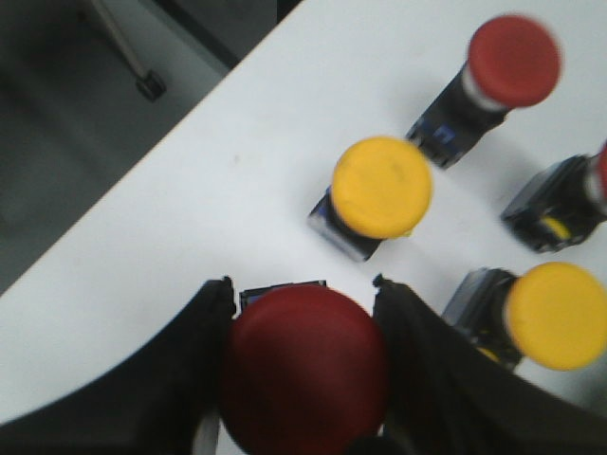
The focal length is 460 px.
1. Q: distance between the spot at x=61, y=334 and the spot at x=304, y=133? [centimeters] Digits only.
15.6
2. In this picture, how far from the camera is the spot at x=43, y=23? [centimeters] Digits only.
104.3
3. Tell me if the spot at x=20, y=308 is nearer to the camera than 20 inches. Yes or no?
Yes.
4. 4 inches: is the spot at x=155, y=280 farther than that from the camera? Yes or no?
Yes.
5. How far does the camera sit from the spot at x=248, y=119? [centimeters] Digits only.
25.1
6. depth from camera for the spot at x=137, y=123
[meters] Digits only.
1.007
